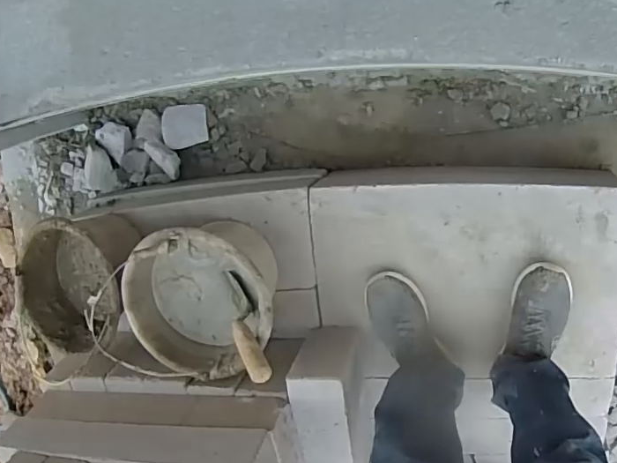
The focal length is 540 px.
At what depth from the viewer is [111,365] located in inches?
39.98

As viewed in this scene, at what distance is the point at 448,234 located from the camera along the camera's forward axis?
0.95 m

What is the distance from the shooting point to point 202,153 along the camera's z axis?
124.1 centimetres

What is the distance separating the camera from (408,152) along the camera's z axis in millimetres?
1136

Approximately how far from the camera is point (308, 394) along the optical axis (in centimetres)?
87.3

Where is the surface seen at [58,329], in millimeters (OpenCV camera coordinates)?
(-538, 172, 1047)

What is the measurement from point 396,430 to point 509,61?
0.64 metres

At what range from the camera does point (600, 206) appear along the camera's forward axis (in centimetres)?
85.2

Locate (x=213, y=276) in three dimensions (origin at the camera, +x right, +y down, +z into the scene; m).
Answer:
(-0.173, 0.074, 0.972)

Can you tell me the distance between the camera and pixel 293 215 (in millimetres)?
1020

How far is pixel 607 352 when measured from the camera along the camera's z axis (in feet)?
3.03

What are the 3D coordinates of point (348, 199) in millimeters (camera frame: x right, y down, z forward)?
(70, -58, 977)

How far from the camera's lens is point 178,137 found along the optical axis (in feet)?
4.05
